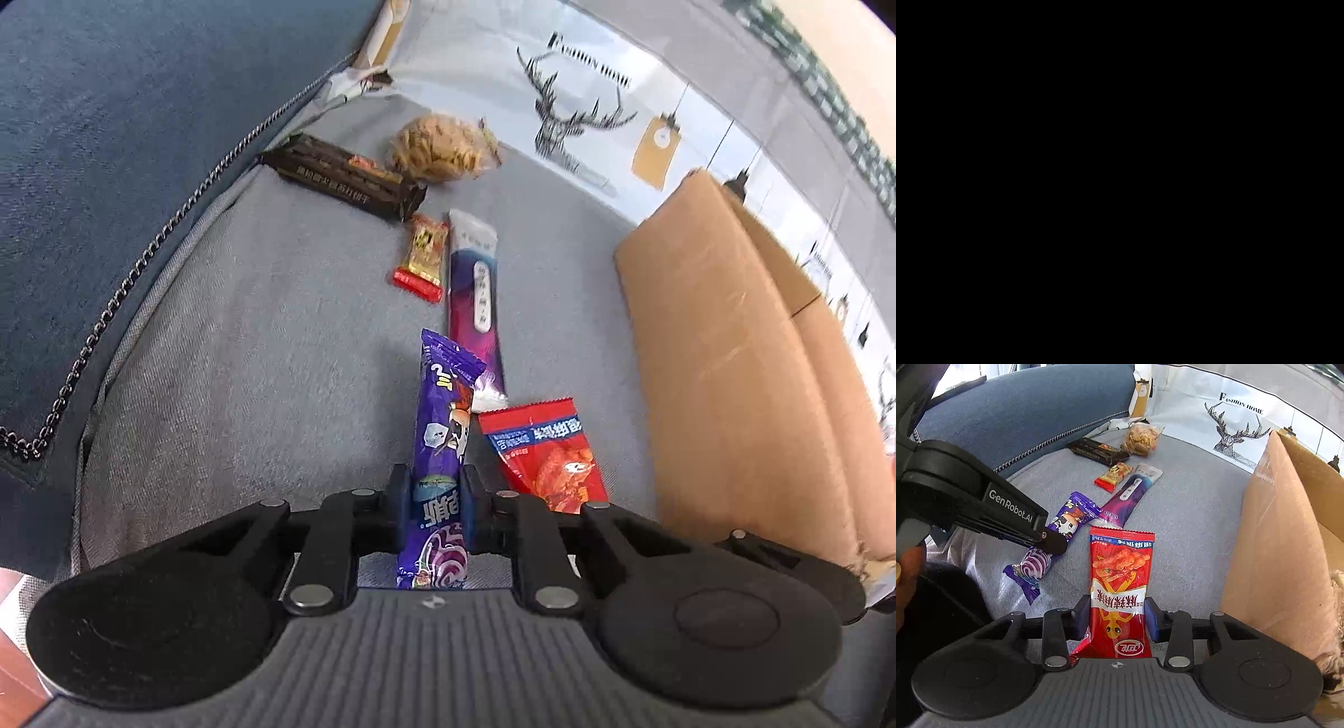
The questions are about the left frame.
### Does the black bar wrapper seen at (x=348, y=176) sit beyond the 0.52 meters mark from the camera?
no

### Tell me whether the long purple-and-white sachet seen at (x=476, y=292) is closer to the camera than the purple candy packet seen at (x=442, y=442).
no

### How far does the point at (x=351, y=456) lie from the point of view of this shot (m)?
0.174 meters

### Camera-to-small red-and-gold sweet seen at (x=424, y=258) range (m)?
0.243 meters

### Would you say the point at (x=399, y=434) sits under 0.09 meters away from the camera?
no

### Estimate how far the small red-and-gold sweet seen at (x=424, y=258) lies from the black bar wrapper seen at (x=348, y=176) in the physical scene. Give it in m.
0.080 meters

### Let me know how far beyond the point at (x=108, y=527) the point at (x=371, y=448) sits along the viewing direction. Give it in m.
0.069 meters

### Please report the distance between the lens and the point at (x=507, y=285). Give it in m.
0.277 meters

